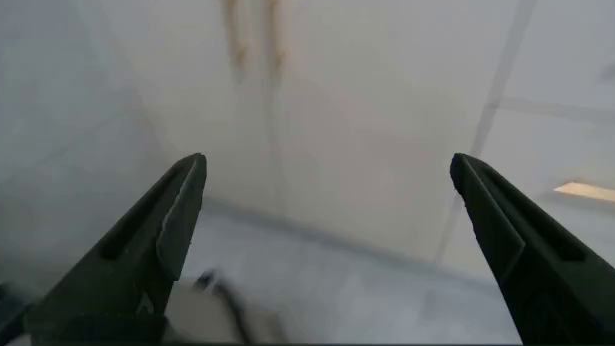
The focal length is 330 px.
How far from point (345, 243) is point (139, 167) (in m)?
0.638

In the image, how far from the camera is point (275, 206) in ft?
3.130

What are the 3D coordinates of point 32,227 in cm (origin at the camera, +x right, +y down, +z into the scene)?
(-61.8, 12.3, 72.8)

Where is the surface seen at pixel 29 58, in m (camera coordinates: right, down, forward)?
(-0.554, -0.229, 0.642)

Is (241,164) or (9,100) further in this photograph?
(241,164)

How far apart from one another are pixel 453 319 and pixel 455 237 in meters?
0.191

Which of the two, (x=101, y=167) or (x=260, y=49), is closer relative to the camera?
(x=260, y=49)

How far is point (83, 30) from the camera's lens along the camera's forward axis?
71.9cm

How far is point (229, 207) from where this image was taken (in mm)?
1052

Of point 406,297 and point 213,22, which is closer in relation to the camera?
point 213,22

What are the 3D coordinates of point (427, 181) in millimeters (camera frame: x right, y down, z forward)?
(254, 18, 692)

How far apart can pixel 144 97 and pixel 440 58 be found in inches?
27.47

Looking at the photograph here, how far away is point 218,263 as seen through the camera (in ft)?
3.014

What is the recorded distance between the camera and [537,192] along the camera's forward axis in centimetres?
59.1

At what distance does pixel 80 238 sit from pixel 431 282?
0.904 metres

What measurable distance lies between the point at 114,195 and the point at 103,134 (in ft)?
0.582

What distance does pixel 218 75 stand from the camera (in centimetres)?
68.5

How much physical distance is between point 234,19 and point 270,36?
73 millimetres

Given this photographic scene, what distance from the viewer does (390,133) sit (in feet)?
2.135

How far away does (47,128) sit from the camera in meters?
0.704

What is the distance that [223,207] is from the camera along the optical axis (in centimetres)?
105.5
